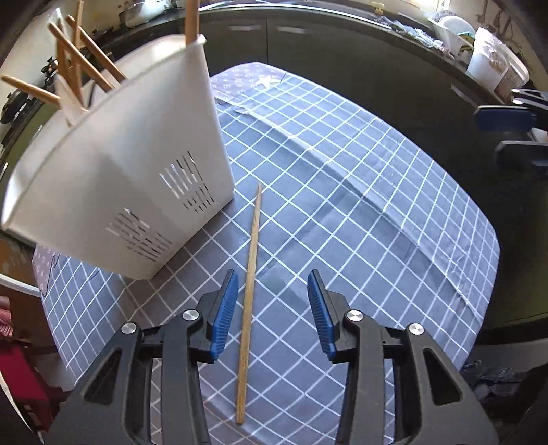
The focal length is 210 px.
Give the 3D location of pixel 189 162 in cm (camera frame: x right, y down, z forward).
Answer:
(-5.3, -4.0, 12.4)

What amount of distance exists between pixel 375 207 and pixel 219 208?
16.1 centimetres

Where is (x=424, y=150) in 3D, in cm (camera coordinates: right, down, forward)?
(61.1, -29.7, 64.7)

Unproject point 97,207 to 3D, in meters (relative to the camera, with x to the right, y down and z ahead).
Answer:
(-0.093, -0.009, 0.083)

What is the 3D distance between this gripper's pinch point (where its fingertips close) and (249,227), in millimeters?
80

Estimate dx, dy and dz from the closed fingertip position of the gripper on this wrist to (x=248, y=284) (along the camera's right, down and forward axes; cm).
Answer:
(-2.0, 1.8, 5.0)

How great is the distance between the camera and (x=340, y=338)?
0.232 ft

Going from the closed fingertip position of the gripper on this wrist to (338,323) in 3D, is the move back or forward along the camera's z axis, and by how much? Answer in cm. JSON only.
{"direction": "back", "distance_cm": 5.5}

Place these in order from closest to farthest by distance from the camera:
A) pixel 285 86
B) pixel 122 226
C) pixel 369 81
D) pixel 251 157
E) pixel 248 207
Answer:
1. pixel 122 226
2. pixel 248 207
3. pixel 251 157
4. pixel 285 86
5. pixel 369 81

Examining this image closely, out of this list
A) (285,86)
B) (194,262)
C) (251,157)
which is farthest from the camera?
(285,86)

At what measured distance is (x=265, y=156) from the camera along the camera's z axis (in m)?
0.23

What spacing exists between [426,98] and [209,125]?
740 millimetres

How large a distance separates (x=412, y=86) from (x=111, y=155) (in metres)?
0.77

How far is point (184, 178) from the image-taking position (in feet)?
0.43

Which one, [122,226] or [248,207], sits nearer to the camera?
[122,226]

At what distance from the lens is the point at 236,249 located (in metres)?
0.19

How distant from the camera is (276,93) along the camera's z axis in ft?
0.94

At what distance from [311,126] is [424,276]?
22.9 centimetres

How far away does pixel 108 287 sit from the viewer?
176mm

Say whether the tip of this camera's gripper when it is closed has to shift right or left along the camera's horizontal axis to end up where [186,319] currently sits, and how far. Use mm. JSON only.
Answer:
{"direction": "left", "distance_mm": 34}

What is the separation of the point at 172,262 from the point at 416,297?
0.25 metres

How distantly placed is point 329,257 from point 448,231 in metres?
0.17

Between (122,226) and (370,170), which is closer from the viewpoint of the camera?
(122,226)

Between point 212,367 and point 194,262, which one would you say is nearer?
point 212,367

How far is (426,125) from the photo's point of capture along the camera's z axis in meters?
0.55

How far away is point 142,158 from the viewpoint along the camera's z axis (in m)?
0.09

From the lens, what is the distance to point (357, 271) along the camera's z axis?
183mm
